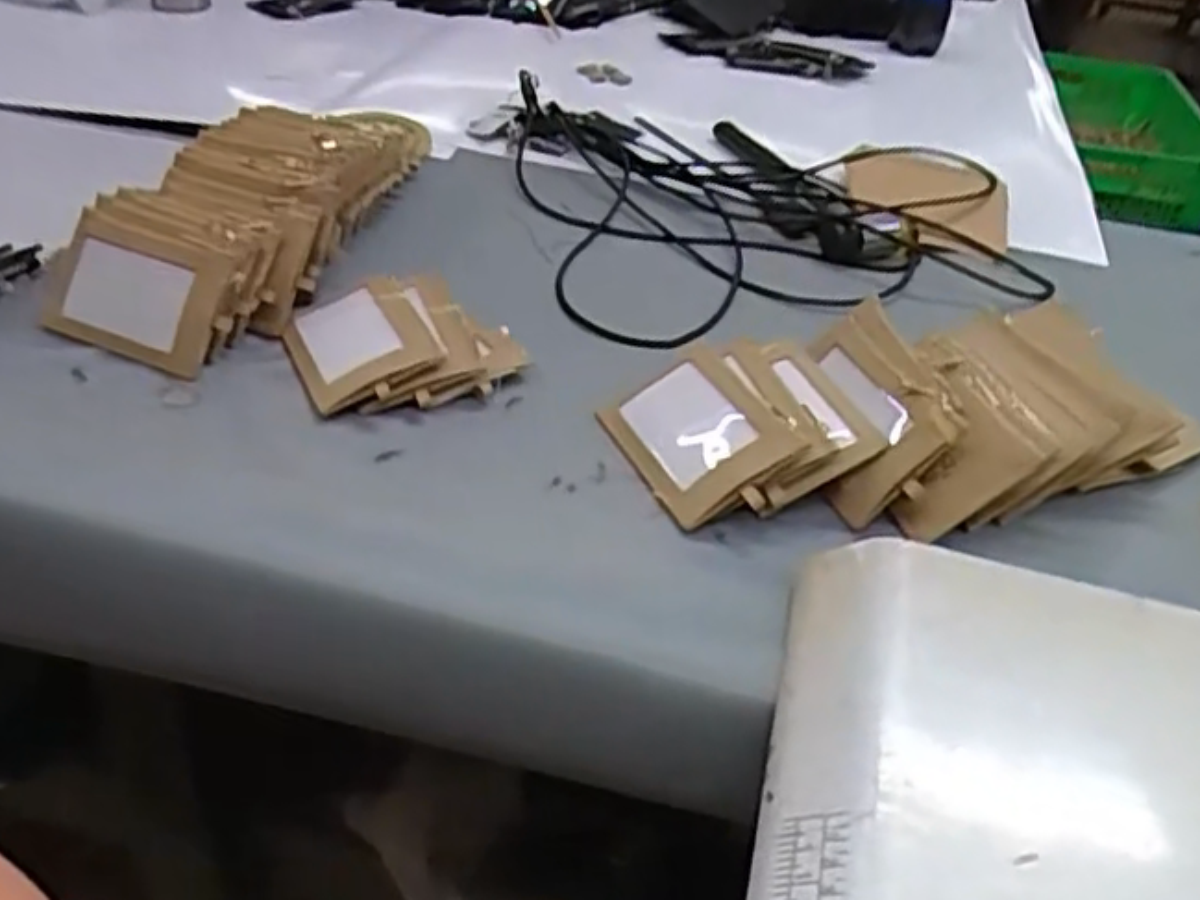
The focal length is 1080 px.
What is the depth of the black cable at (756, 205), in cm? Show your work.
Edge pixels: (514, 181), (1056, 289)
True span ≈ 43.3 cm
Span in pixels = sqrt((1056 - 514)^2 + (289 - 181)^2) = 553 px
Distance from the camera = focal length * true span / span in pixels = 1080 * 43.3 / 553 = 84.6 cm
